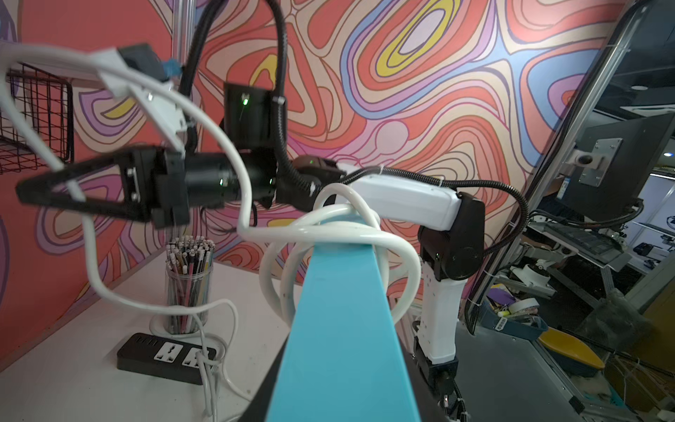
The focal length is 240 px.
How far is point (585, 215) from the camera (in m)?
0.623
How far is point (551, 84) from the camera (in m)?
0.605
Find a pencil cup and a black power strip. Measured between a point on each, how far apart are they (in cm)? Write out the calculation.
Pencil cup: at (188, 287), depth ≈ 47.5 cm
Black power strip: at (151, 355), depth ≈ 43.2 cm
Difference across the image ≈ 11.1 cm
Depth difference = 47.5 - 43.2 = 4.3 cm
Straight-line distance = sqrt(difference across the image^2 + depth difference^2) = sqrt(11.1^2 + 4.3^2) = 11.9 cm
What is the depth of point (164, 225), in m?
0.217
